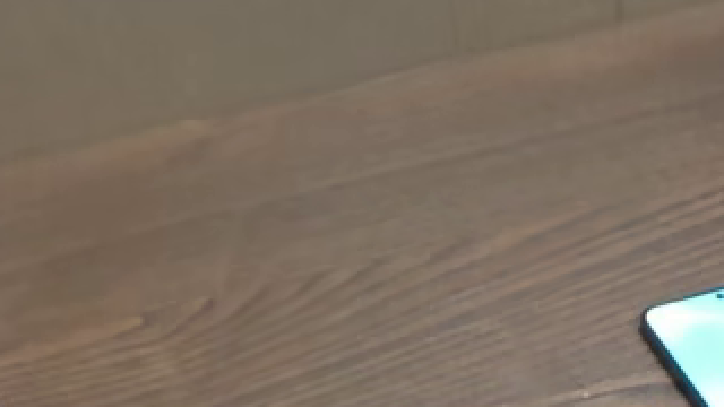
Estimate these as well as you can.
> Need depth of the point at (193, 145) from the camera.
57.2 cm
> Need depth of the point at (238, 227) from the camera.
46.3 cm
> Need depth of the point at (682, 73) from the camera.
52.8 cm
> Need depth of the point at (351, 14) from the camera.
59.5 cm
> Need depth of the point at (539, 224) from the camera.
41.0 cm
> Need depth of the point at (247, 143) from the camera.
55.9 cm
